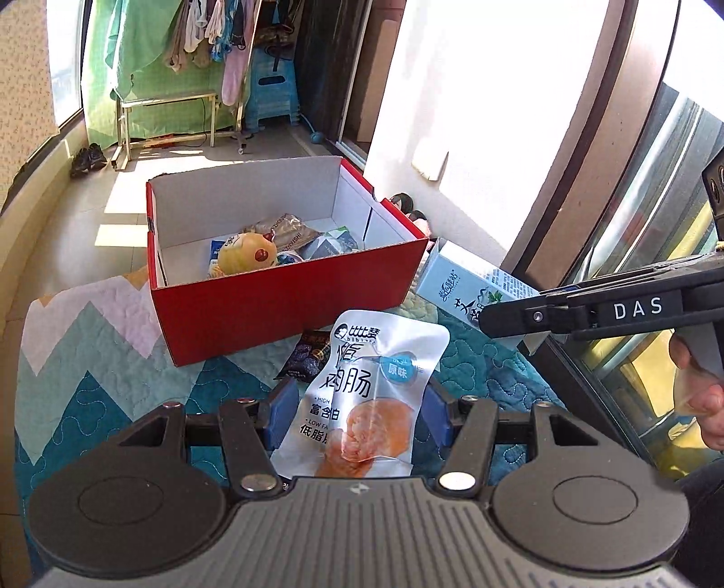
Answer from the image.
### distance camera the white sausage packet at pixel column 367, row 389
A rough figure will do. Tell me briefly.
13 cm.

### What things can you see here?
I can see black grippers, a white food packet, a small dark packet, a light blue carton, an open red box with a yellow toy and packets, a patterned quilt, hanging clothes, a blue stool and a pair of dark shoes.

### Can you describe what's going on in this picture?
A black gripper is holding a white food packet over a quilted cloth on a sunlit balcony, with an open red box of items behind it and another gripper holding a light blue carton on the right.

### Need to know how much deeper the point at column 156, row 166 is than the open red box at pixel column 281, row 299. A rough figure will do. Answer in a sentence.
I'd say 108 cm.

